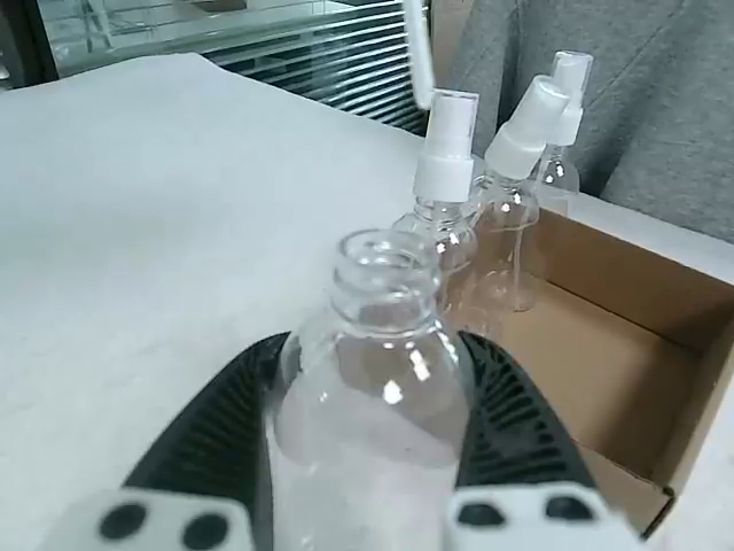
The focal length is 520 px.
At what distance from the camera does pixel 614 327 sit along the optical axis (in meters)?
0.311

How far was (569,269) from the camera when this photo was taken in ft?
1.066

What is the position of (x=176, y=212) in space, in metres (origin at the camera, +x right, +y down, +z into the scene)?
(-0.158, -0.049, 0.404)

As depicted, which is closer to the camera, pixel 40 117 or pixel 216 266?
pixel 216 266

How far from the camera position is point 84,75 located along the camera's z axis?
66.9 cm

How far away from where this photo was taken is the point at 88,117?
55.2cm

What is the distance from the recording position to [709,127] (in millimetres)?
363

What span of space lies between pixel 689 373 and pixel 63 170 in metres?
0.491

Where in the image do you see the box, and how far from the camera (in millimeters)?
(608,299), 316 millimeters

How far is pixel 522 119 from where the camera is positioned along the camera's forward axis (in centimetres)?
22.1

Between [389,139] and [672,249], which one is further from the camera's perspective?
[389,139]

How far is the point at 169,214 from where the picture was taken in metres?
0.401

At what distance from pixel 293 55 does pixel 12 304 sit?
0.767m

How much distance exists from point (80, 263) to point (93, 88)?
0.392 meters

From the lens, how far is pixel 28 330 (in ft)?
0.937

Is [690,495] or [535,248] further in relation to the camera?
[535,248]

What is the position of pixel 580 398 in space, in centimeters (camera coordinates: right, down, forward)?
(10.4, 6.4, 26.8)

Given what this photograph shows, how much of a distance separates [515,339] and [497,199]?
9.5 cm
